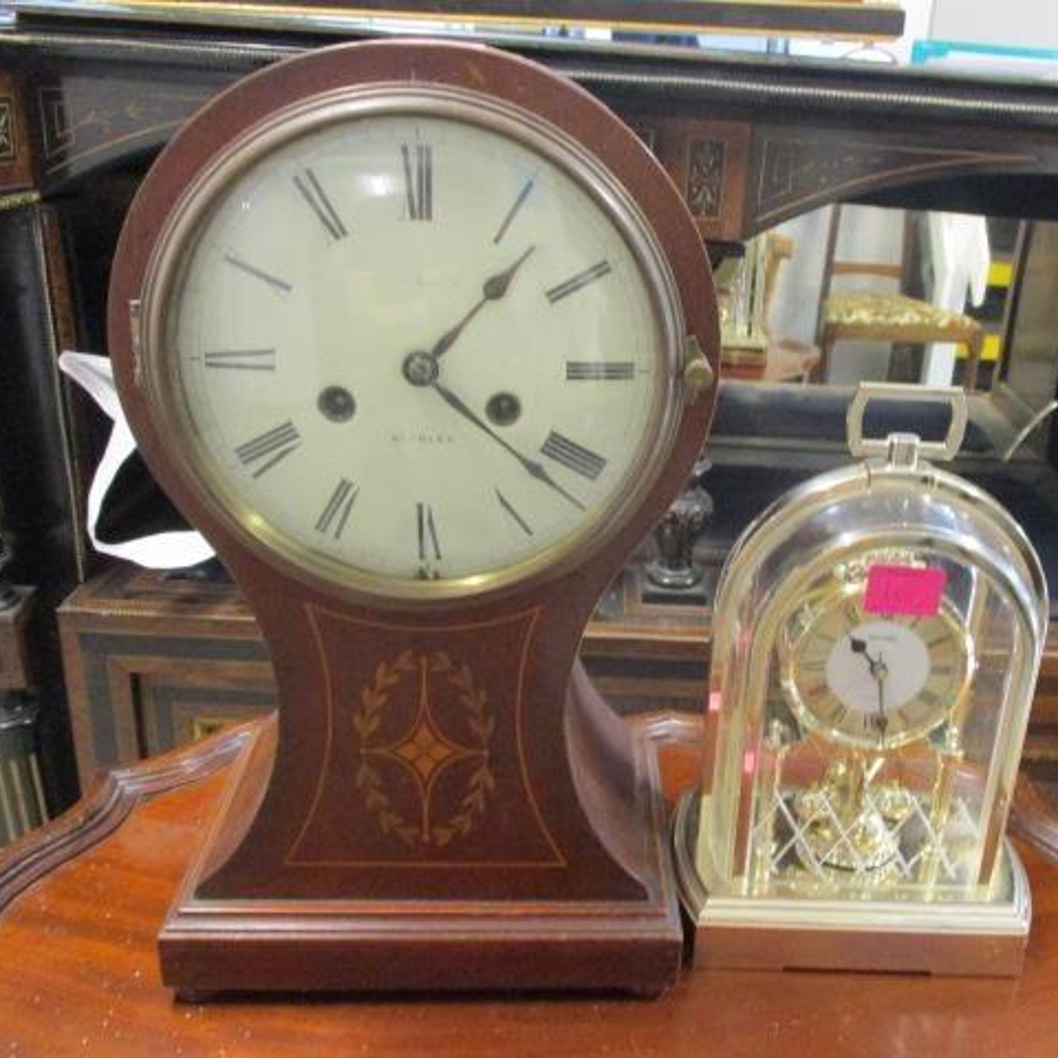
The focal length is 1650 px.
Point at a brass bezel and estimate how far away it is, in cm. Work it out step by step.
Location: (393, 106)
Endpoints: (142, 305), (679, 358)
Span in the image = √((679 - 142)² + (358 - 305)²) = 540 px
Actual span ≈ 21.8 cm
Distance = focal length × actual span / span in the image = 1650 × 21.8 / 540 = 66.6 cm
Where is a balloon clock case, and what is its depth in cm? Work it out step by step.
Location: (422, 512)
Endpoints: (402, 42), (448, 988)
Span in the image = √((448 - 402)² + (988 - 42)²) = 947 px
Actual span ≈ 40.3 cm
Distance = focal length × actual span / span in the image = 1650 × 40.3 / 947 = 70.2 cm
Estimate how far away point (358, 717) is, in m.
0.744
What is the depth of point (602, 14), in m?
0.974
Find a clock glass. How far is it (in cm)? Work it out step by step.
Location: (415, 342)
Endpoints: (159, 254), (666, 435)
Span in the image = √((666 - 159)² + (435 - 254)²) = 538 px
Actual span ≈ 22.2 cm
Distance = focal length × actual span / span in the image = 1650 × 22.2 / 538 = 68.1 cm
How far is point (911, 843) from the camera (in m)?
0.822
